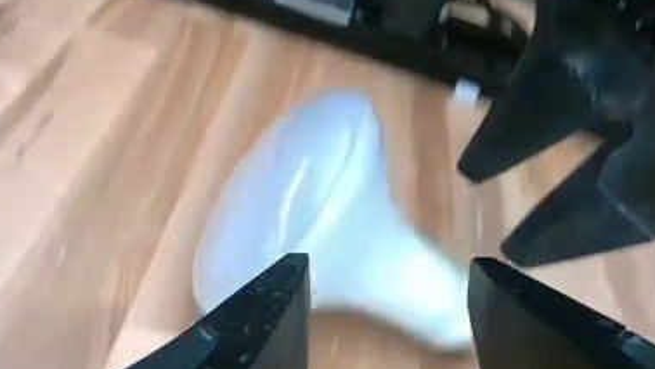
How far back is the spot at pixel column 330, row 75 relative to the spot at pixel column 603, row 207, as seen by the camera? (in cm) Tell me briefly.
Something like 19.3 centimeters.
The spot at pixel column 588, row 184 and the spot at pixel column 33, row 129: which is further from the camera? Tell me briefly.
The spot at pixel column 33, row 129 is the farther one.
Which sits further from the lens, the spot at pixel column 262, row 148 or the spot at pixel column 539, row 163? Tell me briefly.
The more distant is the spot at pixel column 539, row 163.
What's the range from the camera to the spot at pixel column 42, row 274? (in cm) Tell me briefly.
20.1 centimeters from the camera.
